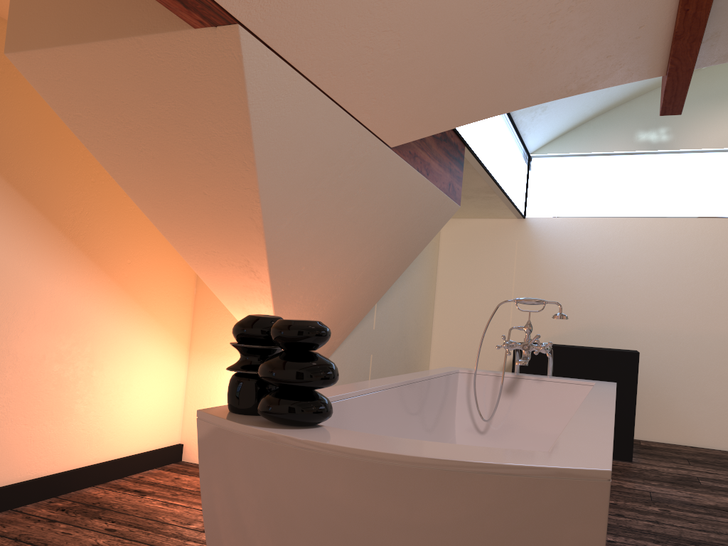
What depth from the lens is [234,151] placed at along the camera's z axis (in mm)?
1930

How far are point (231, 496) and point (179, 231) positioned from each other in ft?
4.67

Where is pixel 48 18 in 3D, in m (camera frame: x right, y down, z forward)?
(-0.89, -0.79, 1.77)

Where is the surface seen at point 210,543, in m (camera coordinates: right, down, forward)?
(-0.33, 0.53, 1.35)

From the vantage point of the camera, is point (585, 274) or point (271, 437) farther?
point (585, 274)

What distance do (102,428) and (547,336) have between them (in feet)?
13.1

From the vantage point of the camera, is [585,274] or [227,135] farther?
[585,274]

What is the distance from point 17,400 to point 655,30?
2920 mm

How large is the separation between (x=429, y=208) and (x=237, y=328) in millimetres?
2155

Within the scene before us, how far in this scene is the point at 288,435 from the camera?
1.10 meters

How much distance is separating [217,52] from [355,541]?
124cm

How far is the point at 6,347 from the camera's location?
249cm

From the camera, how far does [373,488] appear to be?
1.04 m

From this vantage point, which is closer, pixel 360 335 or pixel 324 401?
pixel 324 401

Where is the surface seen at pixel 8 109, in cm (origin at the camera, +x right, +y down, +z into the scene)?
(-138, -73, 245)

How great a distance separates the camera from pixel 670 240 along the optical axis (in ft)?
17.7

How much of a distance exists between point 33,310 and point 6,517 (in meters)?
0.82

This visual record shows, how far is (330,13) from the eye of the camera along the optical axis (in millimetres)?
1641

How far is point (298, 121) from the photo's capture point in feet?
6.45

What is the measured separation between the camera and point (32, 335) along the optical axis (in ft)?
8.52

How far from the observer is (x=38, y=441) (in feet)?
8.75

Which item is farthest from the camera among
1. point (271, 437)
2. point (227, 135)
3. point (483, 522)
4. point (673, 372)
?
point (673, 372)

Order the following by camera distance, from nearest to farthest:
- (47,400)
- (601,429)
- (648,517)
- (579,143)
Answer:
(601,429) < (47,400) < (648,517) < (579,143)
